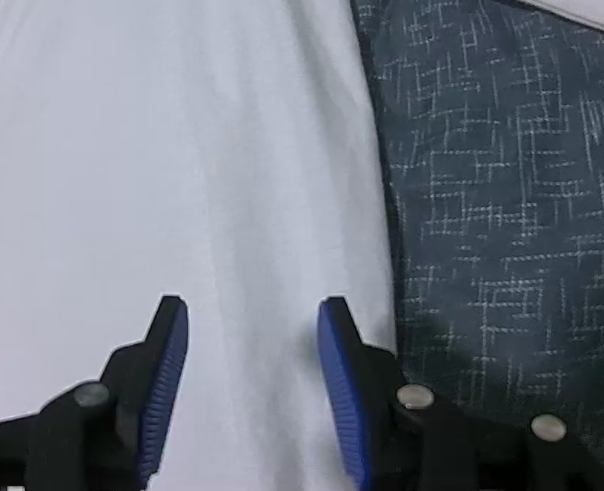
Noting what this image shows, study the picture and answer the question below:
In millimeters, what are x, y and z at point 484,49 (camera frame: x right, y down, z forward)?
(81, -82, 172)

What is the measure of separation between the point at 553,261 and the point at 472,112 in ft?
0.223

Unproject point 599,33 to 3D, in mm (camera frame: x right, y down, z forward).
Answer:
(132, -85, 150)

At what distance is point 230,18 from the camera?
0.705 feet

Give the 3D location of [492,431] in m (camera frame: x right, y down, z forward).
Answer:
(0.038, 0.037, 0.079)

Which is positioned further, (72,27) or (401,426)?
(72,27)

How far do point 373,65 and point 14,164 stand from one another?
0.260 metres

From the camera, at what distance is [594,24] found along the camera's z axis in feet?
0.486

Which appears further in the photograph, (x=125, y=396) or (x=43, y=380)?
(x=43, y=380)

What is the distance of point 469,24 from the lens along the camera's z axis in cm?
17.7

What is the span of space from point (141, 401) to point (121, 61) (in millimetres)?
240

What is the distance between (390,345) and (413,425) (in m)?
0.077

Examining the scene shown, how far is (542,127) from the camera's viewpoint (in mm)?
156

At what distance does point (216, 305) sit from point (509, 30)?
174mm

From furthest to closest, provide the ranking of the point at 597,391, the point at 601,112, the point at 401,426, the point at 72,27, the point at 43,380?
the point at 72,27
the point at 43,380
the point at 601,112
the point at 597,391
the point at 401,426

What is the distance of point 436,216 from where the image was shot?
0.549 ft

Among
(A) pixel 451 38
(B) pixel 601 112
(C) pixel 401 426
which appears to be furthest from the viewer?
(A) pixel 451 38

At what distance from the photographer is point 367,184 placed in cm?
17.4

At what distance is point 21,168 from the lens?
0.908 ft

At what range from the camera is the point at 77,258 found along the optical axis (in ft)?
0.751

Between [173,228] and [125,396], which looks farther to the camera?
[173,228]

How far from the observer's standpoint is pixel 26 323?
0.236m

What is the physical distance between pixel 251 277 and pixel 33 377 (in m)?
0.155
